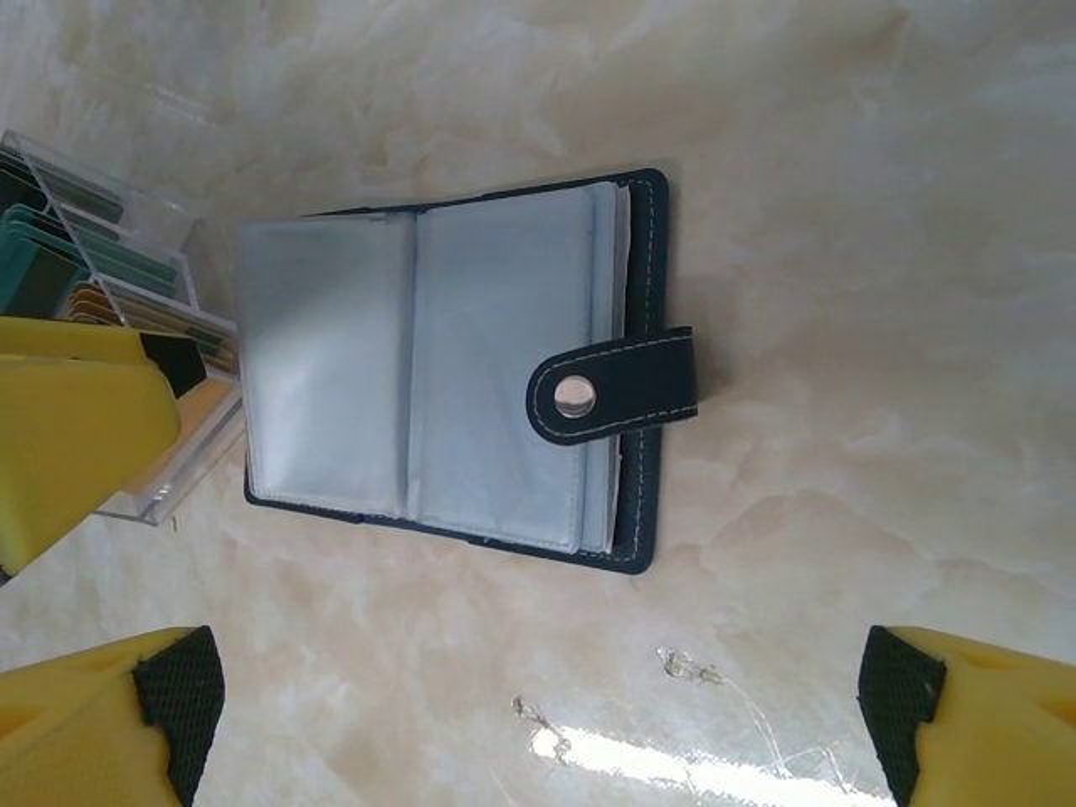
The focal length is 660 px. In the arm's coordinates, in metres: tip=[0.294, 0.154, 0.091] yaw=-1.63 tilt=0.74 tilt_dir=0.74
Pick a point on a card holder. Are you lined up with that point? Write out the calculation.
Card holder: pixel (491, 281)
Where the gripper would land, going straight down: (723, 564)
Offset right in the image ≈ -0.062 m
Offset up in the image ≈ 0.075 m
Image right, in the arm's axes = (cos(yaw), sin(yaw)) = (cos(-1.63), sin(-1.63)) = (-0.059, -0.998)
Image up, in the arm's axes = (-sin(yaw), cos(yaw)) = (0.998, -0.059)
Move = offset right × image right + offset up × image up = -0.062 × (-0.059, -0.998) + 0.075 × (0.998, -0.059) = (0.079, 0.057) m
New position = tip + move = (0.294, 0.154) + (0.079, 0.057) = (0.373, 0.211) m
Length of the move = √(0.079² + 0.057²) = 0.097 m
Lined up (within 0.02 m)? 0.097 ≥ 0.02, so no
